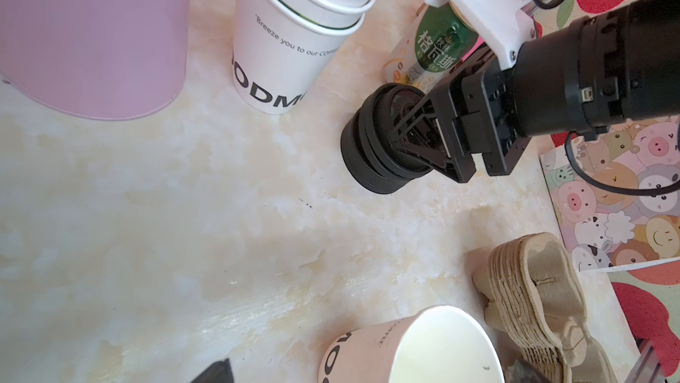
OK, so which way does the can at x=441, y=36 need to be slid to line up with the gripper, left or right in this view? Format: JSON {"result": "left"}
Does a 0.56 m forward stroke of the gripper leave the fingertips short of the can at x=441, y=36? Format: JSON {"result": false}
